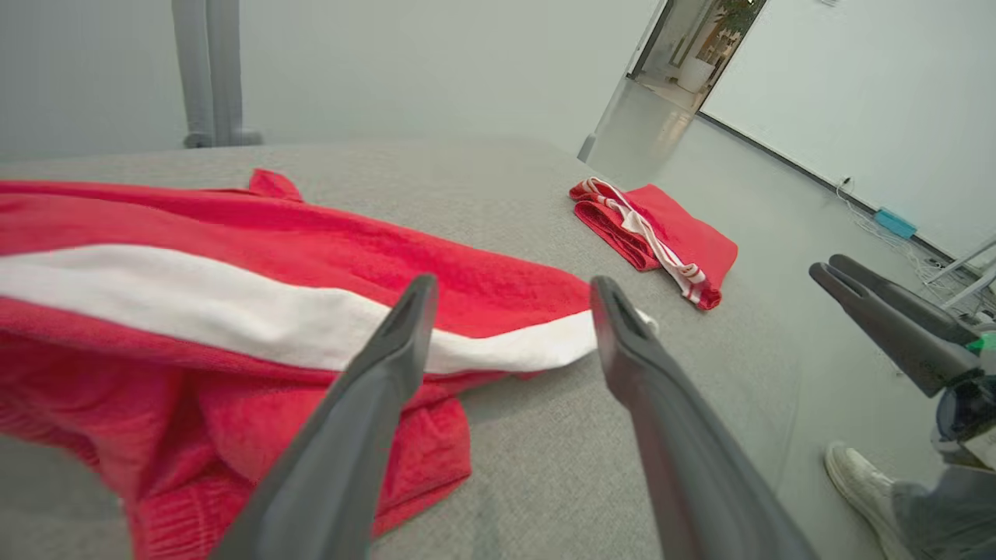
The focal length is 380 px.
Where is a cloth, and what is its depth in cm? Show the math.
Pixel: (662, 239)
Edge pixels: (582, 181), (721, 282)
Span in the image = √((721 − 582)² + (282 − 181)²) = 172 px
Actual span ≈ 18.5 cm
Depth = focal length × actual span / span in the image = 380 × 18.5 / 172 = 40.9 cm
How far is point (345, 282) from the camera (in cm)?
13.9
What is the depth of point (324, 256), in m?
0.17
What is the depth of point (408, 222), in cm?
30.2
